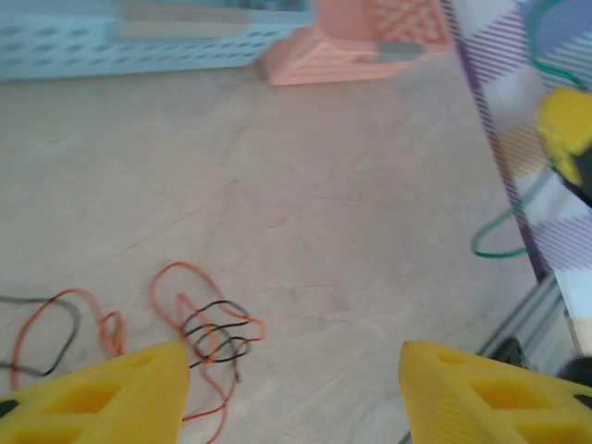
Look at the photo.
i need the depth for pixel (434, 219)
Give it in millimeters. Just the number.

450

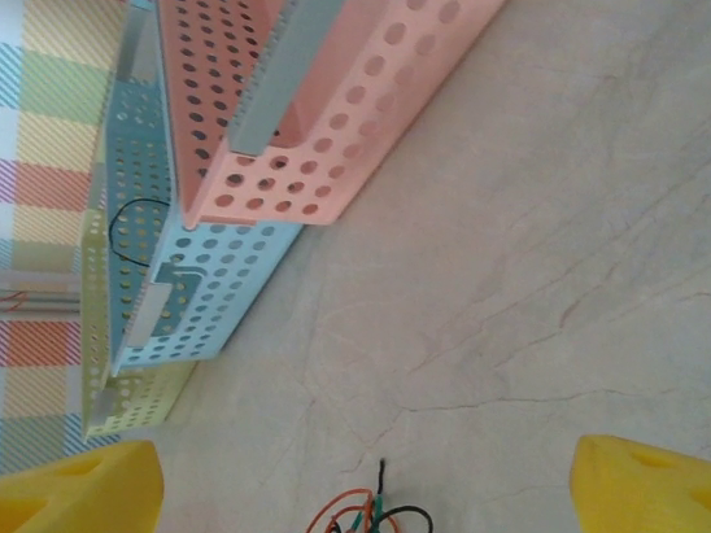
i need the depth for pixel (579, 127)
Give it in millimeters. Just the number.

166

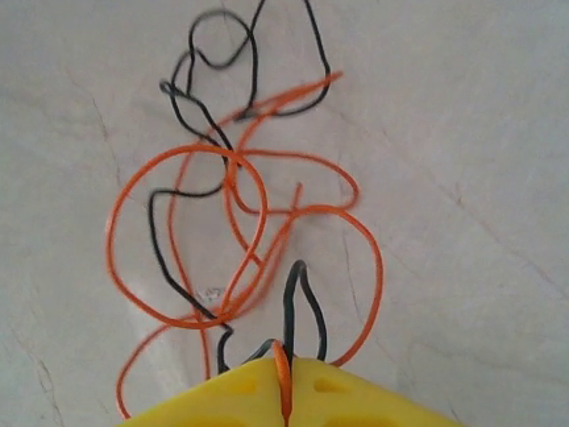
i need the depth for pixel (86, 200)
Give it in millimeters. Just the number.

214

